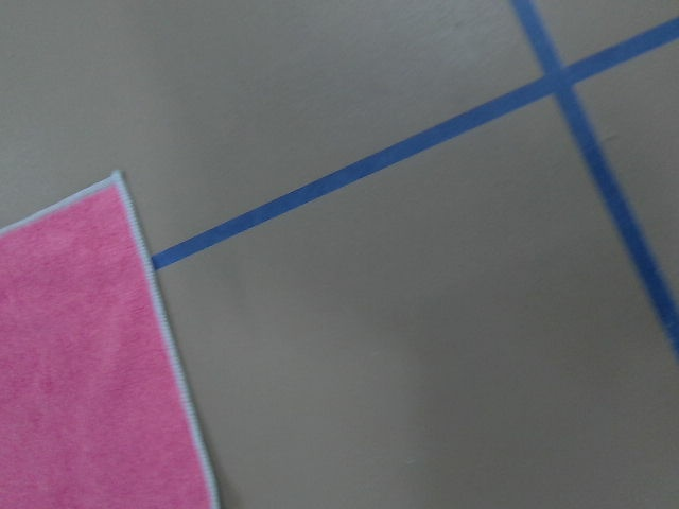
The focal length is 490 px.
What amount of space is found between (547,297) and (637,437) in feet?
0.267

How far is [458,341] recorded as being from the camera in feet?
0.889

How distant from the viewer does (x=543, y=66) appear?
0.848ft

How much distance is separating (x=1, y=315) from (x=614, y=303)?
0.407 metres

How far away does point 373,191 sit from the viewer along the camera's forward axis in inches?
11.19

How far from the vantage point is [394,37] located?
11.07 inches

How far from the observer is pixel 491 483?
0.871 feet

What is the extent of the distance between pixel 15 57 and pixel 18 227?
0.416 feet

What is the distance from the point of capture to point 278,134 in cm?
30.1

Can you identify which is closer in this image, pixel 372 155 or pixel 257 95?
pixel 372 155

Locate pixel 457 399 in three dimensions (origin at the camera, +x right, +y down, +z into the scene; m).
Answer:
(0.065, 0.081, 0.271)

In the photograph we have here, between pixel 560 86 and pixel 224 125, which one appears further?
pixel 224 125

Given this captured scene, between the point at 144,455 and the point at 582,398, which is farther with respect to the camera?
the point at 144,455

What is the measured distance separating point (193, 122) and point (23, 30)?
0.544ft

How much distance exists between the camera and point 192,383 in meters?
0.318

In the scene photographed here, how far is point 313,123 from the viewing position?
29.5 centimetres

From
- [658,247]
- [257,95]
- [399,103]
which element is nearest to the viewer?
[658,247]

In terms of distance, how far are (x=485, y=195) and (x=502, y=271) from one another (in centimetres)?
4.3

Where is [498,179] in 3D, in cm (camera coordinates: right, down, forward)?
(8.6, -4.0, 26.5)

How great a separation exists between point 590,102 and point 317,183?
0.153m

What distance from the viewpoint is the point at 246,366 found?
12.09 inches

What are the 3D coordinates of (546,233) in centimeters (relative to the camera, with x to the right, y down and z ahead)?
(10.9, -1.0, 25.8)

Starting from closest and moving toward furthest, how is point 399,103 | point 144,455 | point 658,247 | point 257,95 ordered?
point 658,247
point 399,103
point 257,95
point 144,455
